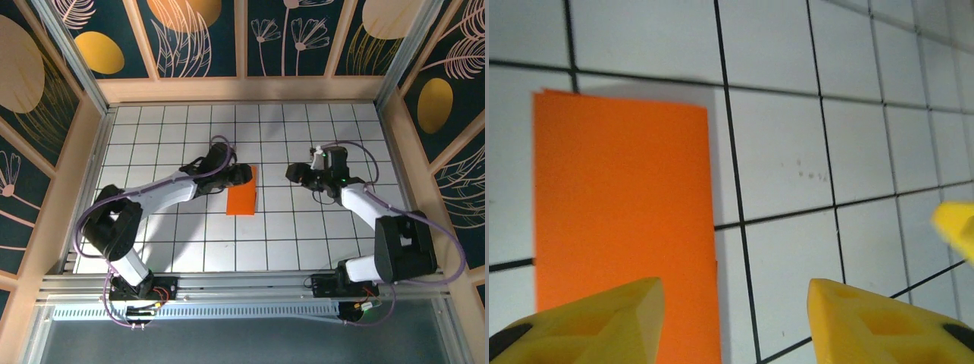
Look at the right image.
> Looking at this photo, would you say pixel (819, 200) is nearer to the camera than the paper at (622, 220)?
no
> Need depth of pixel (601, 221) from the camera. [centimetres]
16.6 centimetres
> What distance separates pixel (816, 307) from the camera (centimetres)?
8.5 centimetres
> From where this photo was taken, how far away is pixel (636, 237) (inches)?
6.9 inches
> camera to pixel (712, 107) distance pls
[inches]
8.3 inches
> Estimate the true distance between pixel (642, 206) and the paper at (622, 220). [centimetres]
1.4 centimetres
